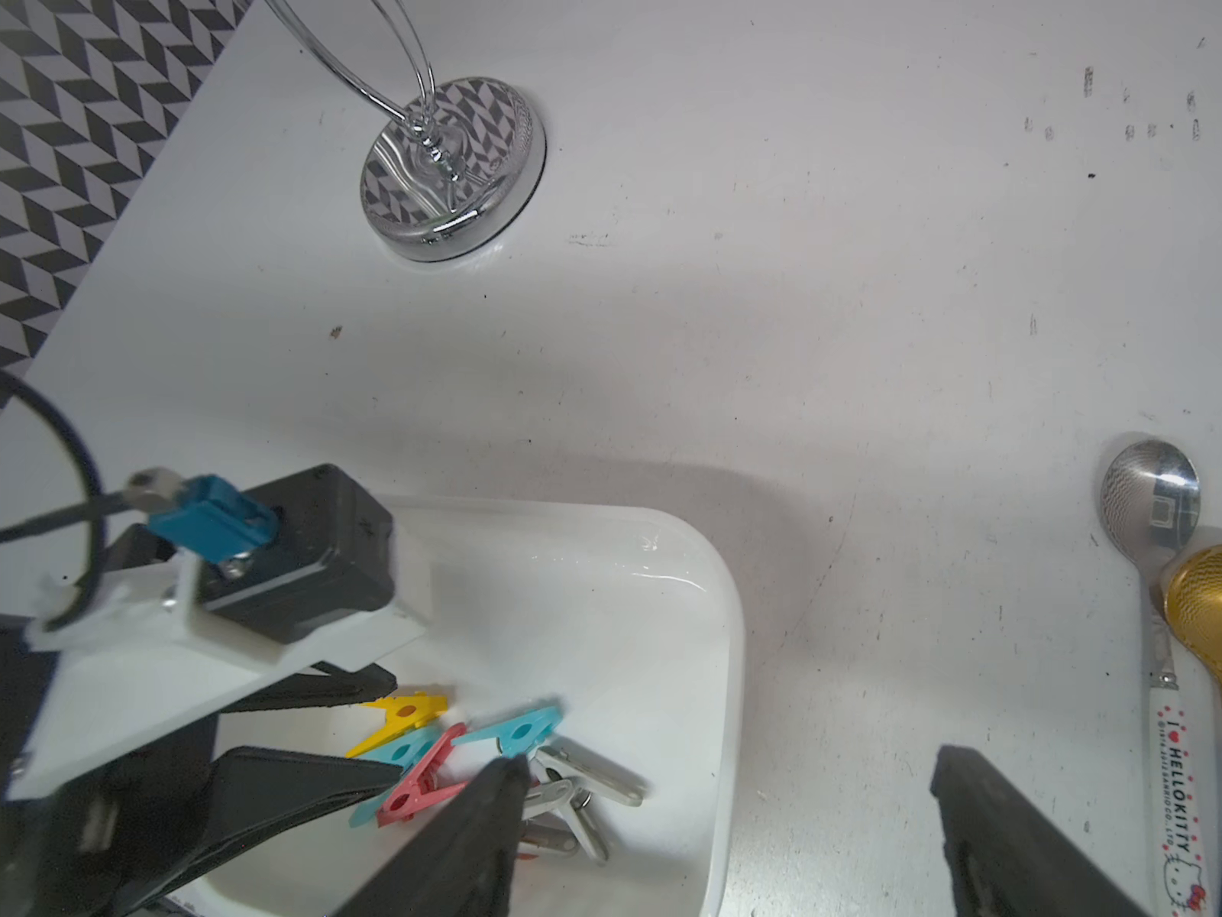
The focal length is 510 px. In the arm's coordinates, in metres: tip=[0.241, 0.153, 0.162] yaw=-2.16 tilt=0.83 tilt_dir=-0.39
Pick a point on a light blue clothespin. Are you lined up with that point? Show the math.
Light blue clothespin: at (525, 730)
Spot straight below the gripper: (764, 709)
Gap right in the picture ~ -0.118 m
Gap up in the picture ~ -0.011 m
Picture right, in the arm's axes = (cos(yaw), sin(yaw)) = (cos(-2.16), sin(-2.16)) = (-0.556, -0.831)
Picture up, in the arm's axes = (-sin(yaw), cos(yaw)) = (0.831, -0.556)
Move = gap right * picture right + gap up * picture up = -0.118 * (-0.556, -0.831) + (-0.011) * (0.831, -0.556) = (0.056, 0.104) m
Target = tip + move = (0.241, 0.153) + (0.056, 0.104) = (0.297, 0.257) m
Length of the move = sqrt(0.056**2 + 0.104**2) = 0.118 m
Lined up (within 0.02 m)? 0.118 >= 0.02, so no
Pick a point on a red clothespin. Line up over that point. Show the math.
Red clothespin: at (418, 791)
Spot straight below the gripper: (764, 709)
Gap right in the picture ~ -0.170 m
Gap up in the picture ~ -0.038 m
Picture right, in the arm's axes = (cos(yaw), sin(yaw)) = (cos(-2.16), sin(-2.16)) = (-0.556, -0.831)
Picture up, in the arm's axes = (-sin(yaw), cos(yaw)) = (0.831, -0.556)
Move = gap right * picture right + gap up * picture up = -0.170 * (-0.556, -0.831) + (-0.038) * (0.831, -0.556) = (0.063, 0.162) m
Target = tip + move = (0.241, 0.153) + (0.063, 0.162) = (0.304, 0.315) m
Length of the move = sqrt(0.063**2 + 0.162**2) = 0.174 m
Already lined up (within 0.02 m)? 0.174 >= 0.02, so no
